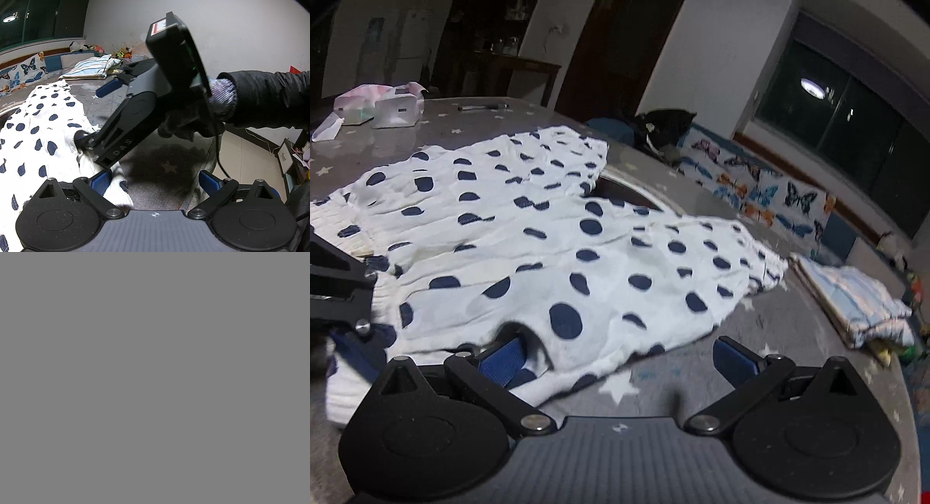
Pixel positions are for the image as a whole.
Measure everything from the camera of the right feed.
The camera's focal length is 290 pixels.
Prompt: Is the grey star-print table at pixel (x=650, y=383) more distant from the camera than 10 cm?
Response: yes

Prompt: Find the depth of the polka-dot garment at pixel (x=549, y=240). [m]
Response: Roughly 0.236 m from the viewpoint.

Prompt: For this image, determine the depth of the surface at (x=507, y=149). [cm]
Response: Depth: 37.4 cm.

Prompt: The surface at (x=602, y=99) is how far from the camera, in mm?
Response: It's about 2380 mm away.

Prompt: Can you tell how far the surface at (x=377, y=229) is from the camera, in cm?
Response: Approximately 15.9 cm.

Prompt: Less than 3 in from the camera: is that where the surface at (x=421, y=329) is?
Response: no

